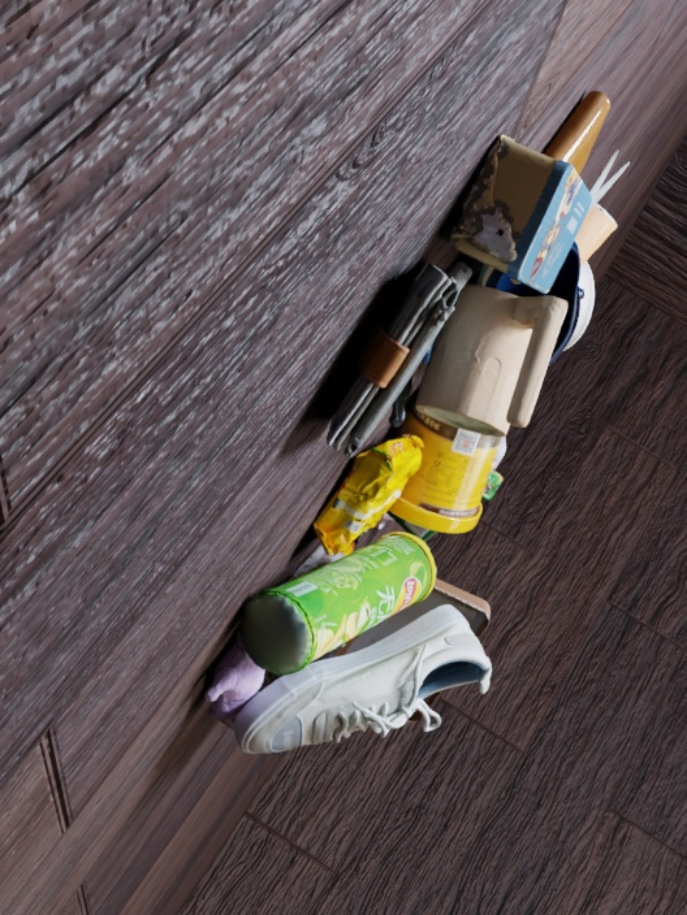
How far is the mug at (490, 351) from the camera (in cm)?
94.9
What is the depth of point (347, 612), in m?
1.002
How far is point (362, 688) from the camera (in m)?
1.025
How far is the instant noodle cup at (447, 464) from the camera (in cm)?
118.5
